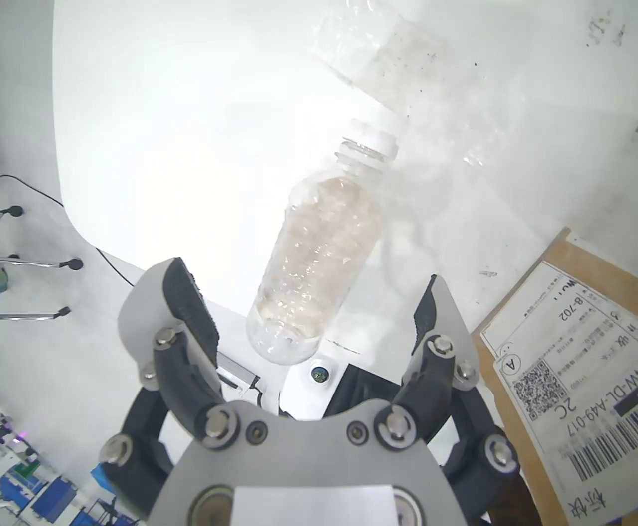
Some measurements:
Q: distance between point (220, 150) and point (307, 27) in m? Roughly is fine. Digits only.
0.11
Identify the one closer to the camera: point (255, 61) or point (466, 474).
point (466, 474)
Of point (553, 369) and point (220, 150), which one is farther from the camera?
point (220, 150)
How long would a straight line from point (466, 474) to point (214, 251) be in m? Roughly is fine. Digits only.
0.24
